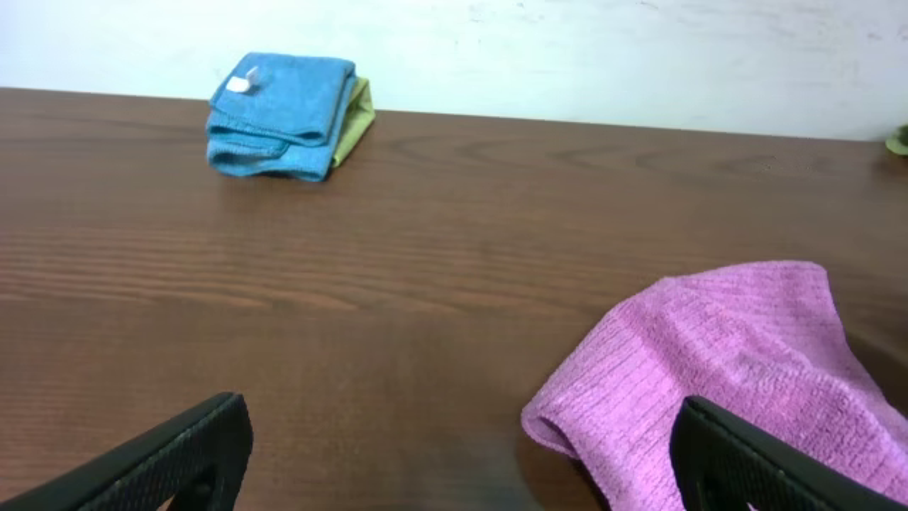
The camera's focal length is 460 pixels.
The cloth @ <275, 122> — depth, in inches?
17.1 in.
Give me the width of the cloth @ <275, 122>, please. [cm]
11.8 cm.
